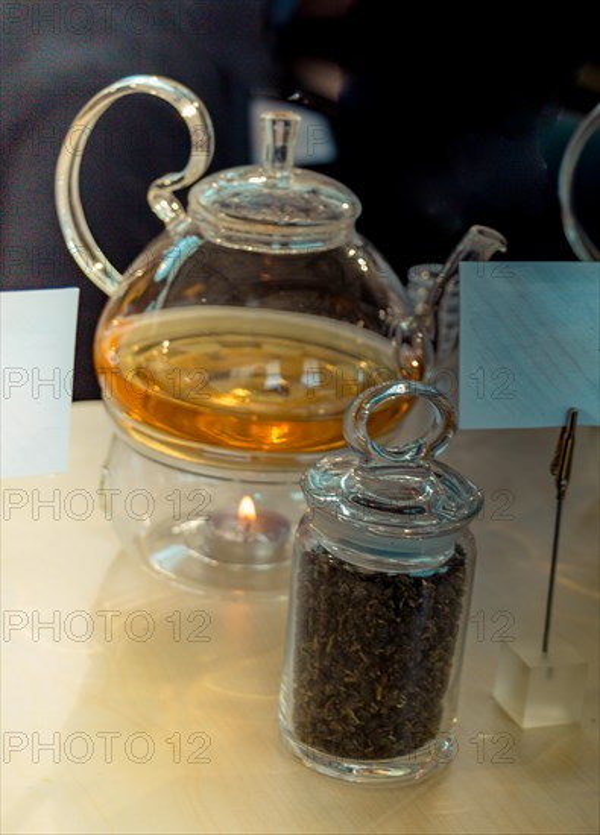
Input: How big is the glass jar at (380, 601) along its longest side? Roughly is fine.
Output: around 14 centimeters
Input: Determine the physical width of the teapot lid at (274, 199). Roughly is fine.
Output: around 7 centimeters
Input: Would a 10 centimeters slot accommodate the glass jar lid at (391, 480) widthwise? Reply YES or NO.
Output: YES
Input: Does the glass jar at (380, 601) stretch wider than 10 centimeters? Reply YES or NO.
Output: NO
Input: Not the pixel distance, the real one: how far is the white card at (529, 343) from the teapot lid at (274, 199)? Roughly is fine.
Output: around 13 centimeters
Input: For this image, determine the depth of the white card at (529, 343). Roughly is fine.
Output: around 76 centimeters
